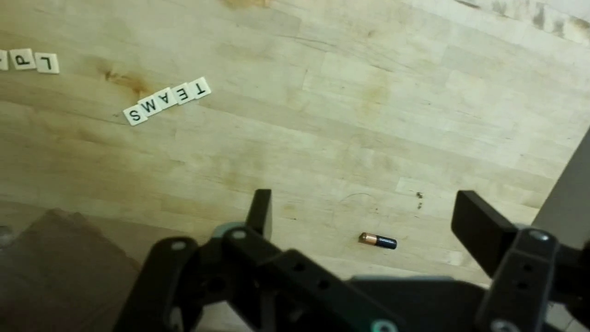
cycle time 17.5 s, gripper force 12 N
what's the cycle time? 17.5 s
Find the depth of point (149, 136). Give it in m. 0.377 metres, roughly.
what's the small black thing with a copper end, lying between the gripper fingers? a battery
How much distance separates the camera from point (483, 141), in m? Estimated at 0.433 metres.
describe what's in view A wrist camera looks down at a stained light wood surface with white letter tiles at the upper left, a small black-and-copper battery near the lower middle, and black gripper fingers along the bottom.
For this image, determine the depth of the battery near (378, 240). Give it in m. Estimated at 0.457 metres.
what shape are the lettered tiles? roughly square and flat
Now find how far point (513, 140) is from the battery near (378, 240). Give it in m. I'd say 0.217 metres.
